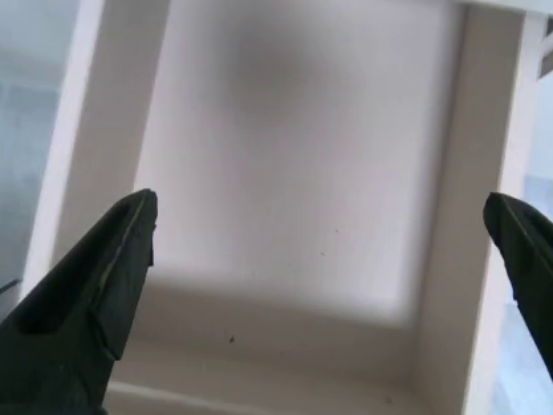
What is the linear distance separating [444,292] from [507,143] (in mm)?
146

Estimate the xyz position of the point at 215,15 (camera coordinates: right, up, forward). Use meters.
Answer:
(-0.066, 0.209, 0.479)

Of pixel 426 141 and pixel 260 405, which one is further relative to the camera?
pixel 426 141

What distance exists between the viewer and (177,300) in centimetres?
45.5

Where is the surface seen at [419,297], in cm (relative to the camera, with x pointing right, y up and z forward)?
(15.2, -9.6, 45.5)

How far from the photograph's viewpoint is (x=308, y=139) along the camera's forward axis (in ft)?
1.542

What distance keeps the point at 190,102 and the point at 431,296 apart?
32.1cm

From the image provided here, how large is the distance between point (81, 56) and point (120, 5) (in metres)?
0.064

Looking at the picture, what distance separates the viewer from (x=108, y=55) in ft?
1.177

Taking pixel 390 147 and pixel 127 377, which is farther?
pixel 390 147

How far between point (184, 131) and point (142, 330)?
21.3 centimetres

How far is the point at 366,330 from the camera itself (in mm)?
451

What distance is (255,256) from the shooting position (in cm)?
45.8

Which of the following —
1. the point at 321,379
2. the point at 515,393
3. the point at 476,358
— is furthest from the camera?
the point at 515,393

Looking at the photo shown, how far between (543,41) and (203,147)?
1.072ft

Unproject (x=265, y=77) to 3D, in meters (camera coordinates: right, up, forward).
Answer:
(-0.011, 0.141, 0.475)

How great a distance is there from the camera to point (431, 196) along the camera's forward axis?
46.6 centimetres

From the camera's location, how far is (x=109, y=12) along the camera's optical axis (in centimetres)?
35.0

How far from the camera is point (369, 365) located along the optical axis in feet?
1.468

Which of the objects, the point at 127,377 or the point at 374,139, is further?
the point at 374,139

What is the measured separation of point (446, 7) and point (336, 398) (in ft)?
1.402

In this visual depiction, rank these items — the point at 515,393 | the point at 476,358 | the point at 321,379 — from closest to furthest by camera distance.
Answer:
the point at 476,358 → the point at 321,379 → the point at 515,393

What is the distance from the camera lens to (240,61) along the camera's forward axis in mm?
475
